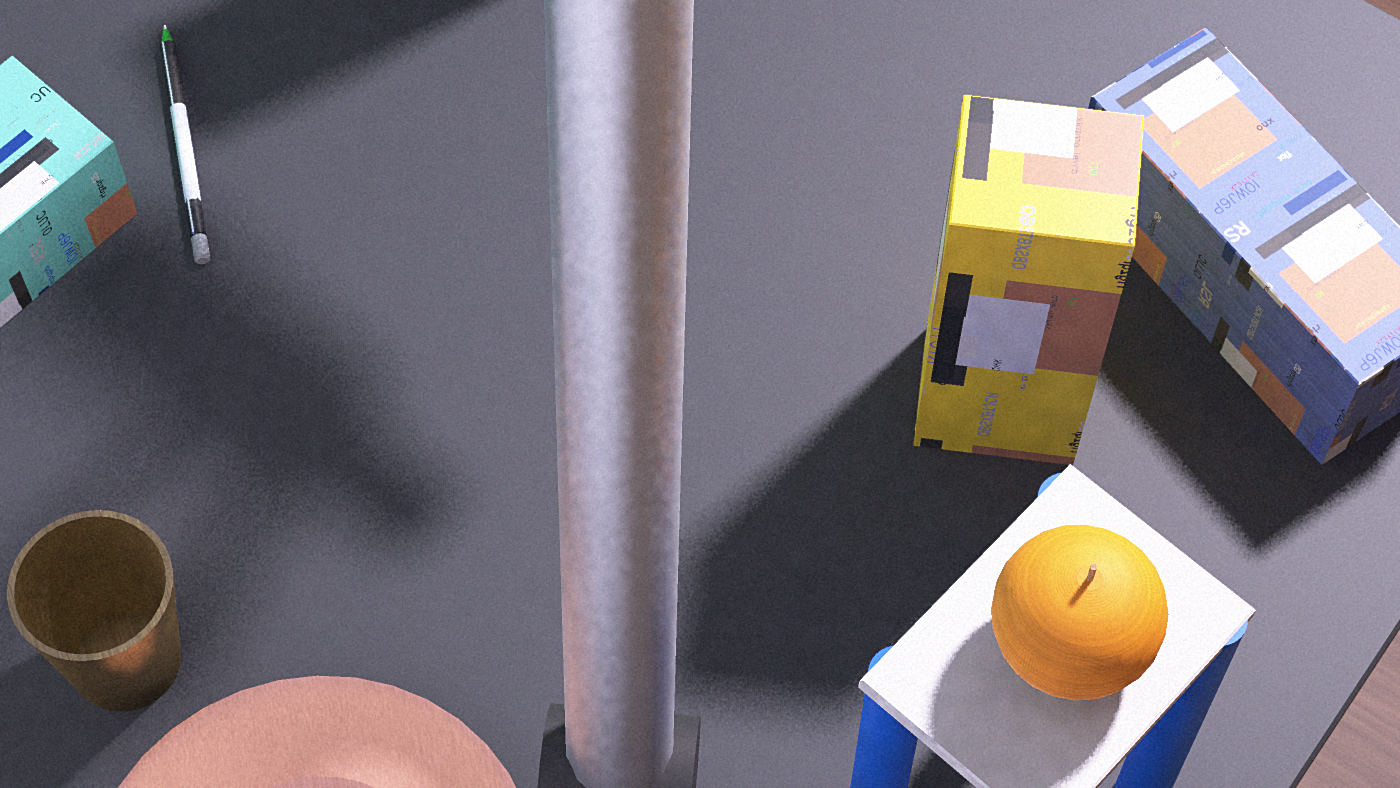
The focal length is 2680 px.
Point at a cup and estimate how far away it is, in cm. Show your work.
Pixel: (100, 607)
Edges: (51, 662), (165, 548)
Span in the image = sqrt((165 - 51)**2 + (662 - 548)**2) = 161 px
Physical span ~ 6.9 cm
Distance from the camera = focal length * physical span / span in the image = 2680 * 6.9 / 161 = 114.9 cm
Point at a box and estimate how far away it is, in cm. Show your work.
Pixel: (1265, 243)
Edges: (1182, 311), (1341, 167)
Span in the image = sqrt((1341 - 1182)**2 + (311 - 167)**2) = 215 px
Physical span ~ 10.4 cm
Distance from the camera = focal length * physical span / span in the image = 2680 * 10.4 / 215 = 129.6 cm
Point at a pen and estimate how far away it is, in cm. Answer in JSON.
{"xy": [184, 149], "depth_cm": 133.5}
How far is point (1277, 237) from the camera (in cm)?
122.8
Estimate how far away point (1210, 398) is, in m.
1.28
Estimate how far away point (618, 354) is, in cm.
82.2
